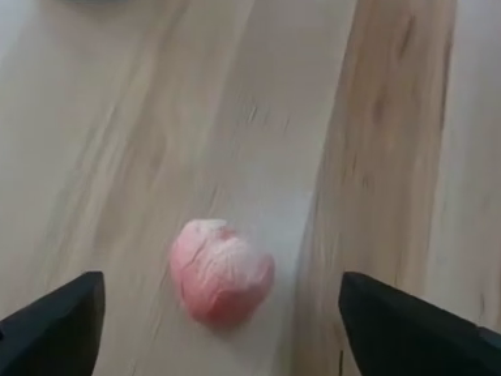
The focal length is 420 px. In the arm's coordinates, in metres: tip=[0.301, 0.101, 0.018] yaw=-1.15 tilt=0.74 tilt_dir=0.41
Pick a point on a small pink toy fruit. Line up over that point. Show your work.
Small pink toy fruit: at (219, 272)
Going straight down, the gripper lands at: (230, 298)
Gap right in the image: about -0.003 m
Gap up in the image: about 0.007 m
Image right, in the arm's axes = (cos(yaw), sin(yaw)) = (cos(-1.15), sin(-1.15)) = (0.408, -0.913)
Image up, in the arm's axes = (-sin(yaw), cos(yaw)) = (0.913, 0.408)
Move = gap right * image right + gap up * image up = -0.003 * (0.408, -0.913) + 0.007 * (0.913, 0.408) = (0.005, 0.006) m
Target = tip + move = (0.301, 0.101) + (0.005, 0.006) = (0.306, 0.107) m
Length of the move = sqrt(0.005^2 + 0.006^2) = 0.008 m
Already lined up (within 0.02 m)? 0.008 < 0.02, so yes
